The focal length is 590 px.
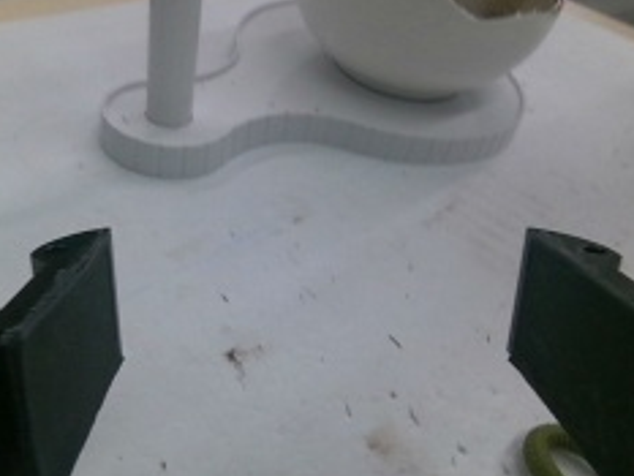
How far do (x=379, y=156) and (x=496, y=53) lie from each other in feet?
0.227

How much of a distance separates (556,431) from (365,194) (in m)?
0.125

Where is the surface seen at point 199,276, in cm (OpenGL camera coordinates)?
(-4.2, -1.3, -20.6)

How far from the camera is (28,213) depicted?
0.209 meters

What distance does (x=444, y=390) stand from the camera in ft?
0.637

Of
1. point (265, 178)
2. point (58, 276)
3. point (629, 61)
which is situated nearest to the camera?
point (58, 276)

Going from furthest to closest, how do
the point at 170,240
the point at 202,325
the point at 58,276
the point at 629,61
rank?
the point at 629,61 > the point at 170,240 > the point at 202,325 > the point at 58,276

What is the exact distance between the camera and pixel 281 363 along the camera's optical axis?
0.611ft

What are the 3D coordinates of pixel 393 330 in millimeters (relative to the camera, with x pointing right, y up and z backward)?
(26, -32, -209)

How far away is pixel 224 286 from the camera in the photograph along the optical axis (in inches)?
8.07

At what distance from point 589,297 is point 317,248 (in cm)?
14.7

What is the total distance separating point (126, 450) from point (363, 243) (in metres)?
0.125

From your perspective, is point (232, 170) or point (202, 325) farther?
point (232, 170)

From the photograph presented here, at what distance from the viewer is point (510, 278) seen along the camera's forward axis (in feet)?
0.805

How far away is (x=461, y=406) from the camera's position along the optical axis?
191 mm

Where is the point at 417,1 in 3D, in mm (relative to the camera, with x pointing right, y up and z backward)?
(42, 100, -258)

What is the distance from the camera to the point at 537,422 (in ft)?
0.634

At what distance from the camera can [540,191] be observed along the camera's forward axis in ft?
0.991

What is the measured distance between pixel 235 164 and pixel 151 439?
13.7 cm

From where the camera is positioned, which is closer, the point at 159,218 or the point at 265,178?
the point at 159,218

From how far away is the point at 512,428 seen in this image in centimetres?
18.9

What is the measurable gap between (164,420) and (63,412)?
0.288 feet

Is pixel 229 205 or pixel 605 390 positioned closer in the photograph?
pixel 605 390
